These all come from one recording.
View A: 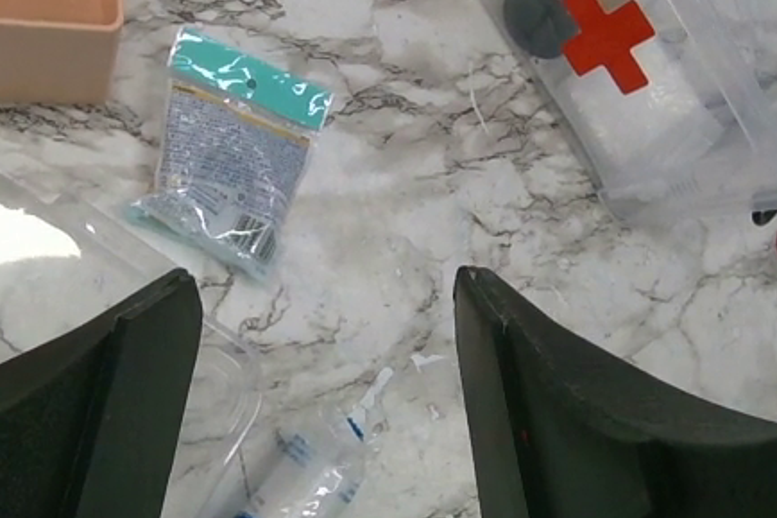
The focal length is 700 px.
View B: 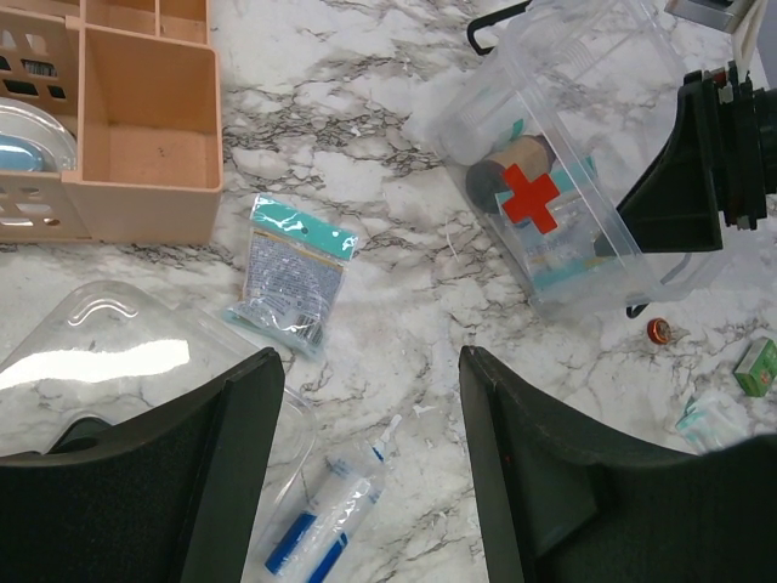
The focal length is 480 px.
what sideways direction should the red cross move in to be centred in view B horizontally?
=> left
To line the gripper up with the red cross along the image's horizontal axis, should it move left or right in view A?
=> right
